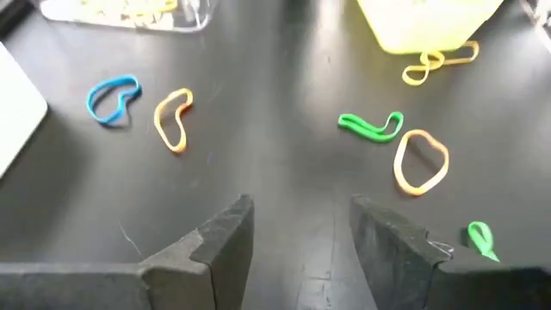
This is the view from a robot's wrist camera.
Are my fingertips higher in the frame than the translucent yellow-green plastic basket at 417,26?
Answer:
No.
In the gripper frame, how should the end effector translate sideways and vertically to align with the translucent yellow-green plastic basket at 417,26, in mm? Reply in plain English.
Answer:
To line the gripper up with the translucent yellow-green plastic basket at 417,26 in its own frame, it should move 150 mm right and 89 mm up.
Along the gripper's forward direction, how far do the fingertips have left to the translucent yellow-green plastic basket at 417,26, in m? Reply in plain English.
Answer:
Along the gripper's pointing direction, the translucent yellow-green plastic basket at 417,26 lies ahead of the fingertips by 0.254 m.
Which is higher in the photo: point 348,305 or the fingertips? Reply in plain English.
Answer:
In the photo, the fingertips appear higher than point 348,305.
